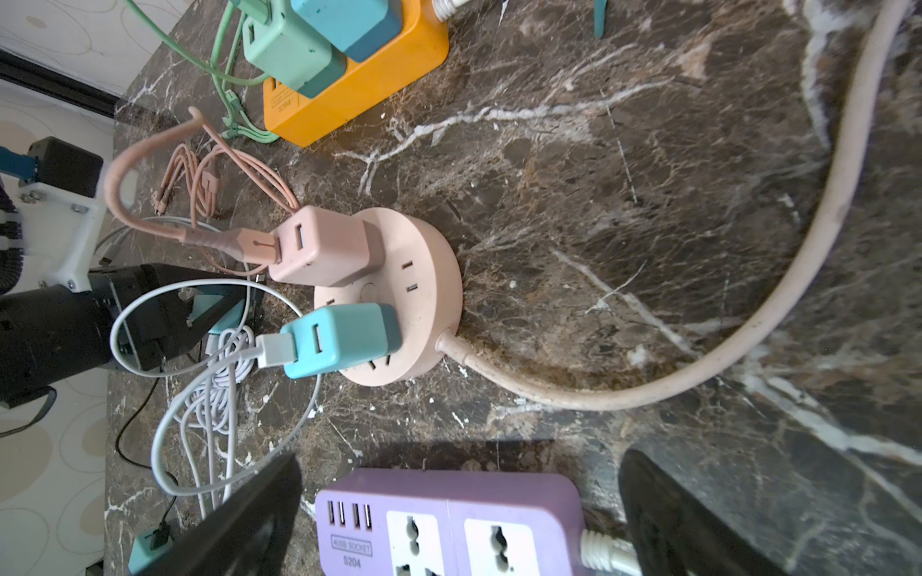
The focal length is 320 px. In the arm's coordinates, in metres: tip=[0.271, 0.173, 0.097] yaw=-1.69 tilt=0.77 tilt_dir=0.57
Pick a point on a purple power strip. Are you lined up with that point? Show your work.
Purple power strip: pixel (449, 523)
Spot straight below the gripper: (535, 407)
Gap right in the picture ≈ -0.040 m
Gap up in the picture ≈ -0.053 m
Picture right, in the arm's axes = (cos(yaw), sin(yaw)) = (cos(-1.69), sin(-1.69)) = (-0.119, -0.993)
Picture up, in the arm's axes = (-sin(yaw), cos(yaw)) = (0.993, -0.119)
Move = gap right * picture right + gap up * picture up = -0.040 * (-0.119, -0.993) + (-0.053) * (0.993, -0.119) = (-0.048, 0.046) m
New position = tip + move = (0.271, 0.173) + (-0.048, 0.046) = (0.223, 0.219) m
Distance to move = sqrt((-0.048)^2 + 0.046^2) = 0.066 m
Lined up (within 0.02 m)? 0.066 >= 0.02, so no
